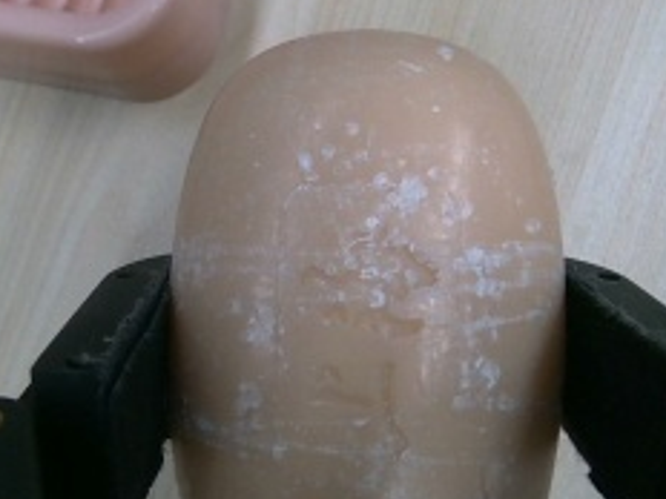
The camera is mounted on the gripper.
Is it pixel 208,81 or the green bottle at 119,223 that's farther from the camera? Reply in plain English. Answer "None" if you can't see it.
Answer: None
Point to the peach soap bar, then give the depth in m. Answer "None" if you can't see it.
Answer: 368,311, 0.07 m
